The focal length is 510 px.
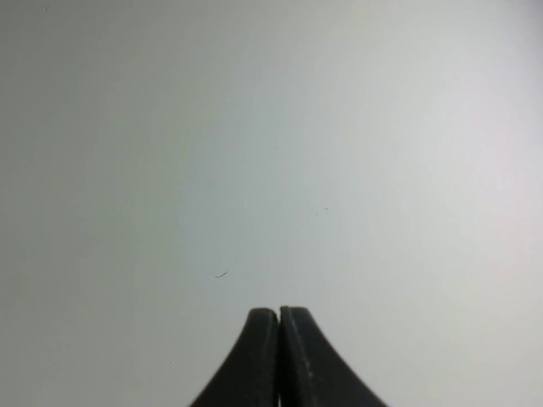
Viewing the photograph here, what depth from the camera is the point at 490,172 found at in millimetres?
449

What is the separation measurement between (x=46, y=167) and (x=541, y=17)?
46.4 cm

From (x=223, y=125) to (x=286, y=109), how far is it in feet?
0.179

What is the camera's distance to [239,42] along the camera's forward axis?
0.428m

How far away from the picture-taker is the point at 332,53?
0.444 m

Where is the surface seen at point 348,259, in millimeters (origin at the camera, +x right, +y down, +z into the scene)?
(61, 44, 404)

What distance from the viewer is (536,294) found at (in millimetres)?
432

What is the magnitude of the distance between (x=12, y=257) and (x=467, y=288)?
34.7cm

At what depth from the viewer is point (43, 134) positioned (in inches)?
14.94

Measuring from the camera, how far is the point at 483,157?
451 millimetres

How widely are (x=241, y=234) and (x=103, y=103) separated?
0.146m

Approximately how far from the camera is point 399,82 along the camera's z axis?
0.451 m

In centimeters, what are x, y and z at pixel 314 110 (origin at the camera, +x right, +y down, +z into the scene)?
(3.5, -7.7, 42.9)

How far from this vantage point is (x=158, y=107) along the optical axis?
1.320 ft

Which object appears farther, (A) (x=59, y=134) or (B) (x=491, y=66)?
(B) (x=491, y=66)

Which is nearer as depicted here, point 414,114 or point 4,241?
point 4,241

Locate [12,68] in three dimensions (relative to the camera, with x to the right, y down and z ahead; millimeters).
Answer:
(-195, -102, 386)

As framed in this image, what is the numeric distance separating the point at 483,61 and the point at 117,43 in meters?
0.320

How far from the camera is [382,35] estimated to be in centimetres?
45.8

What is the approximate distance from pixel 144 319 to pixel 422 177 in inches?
9.91
